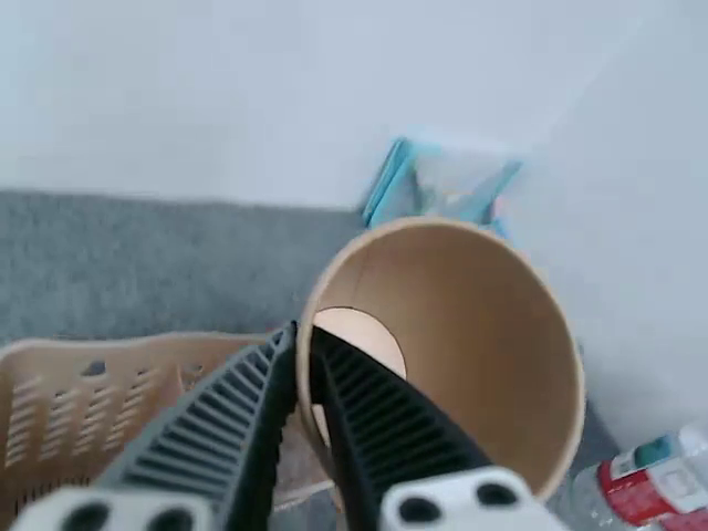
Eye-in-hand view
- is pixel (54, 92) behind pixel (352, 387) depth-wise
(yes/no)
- yes
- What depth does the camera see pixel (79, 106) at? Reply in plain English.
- Roughly 16.8 inches.
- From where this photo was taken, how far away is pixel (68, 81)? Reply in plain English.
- It's roughly 16.1 inches from the lens.
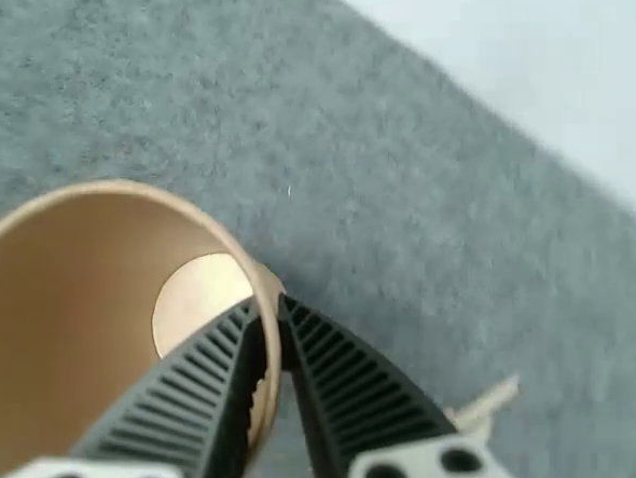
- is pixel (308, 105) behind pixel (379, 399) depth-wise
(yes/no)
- yes
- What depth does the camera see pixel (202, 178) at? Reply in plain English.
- Roughly 9.4 inches.
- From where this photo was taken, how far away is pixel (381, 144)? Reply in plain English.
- It's roughly 10.7 inches from the lens.
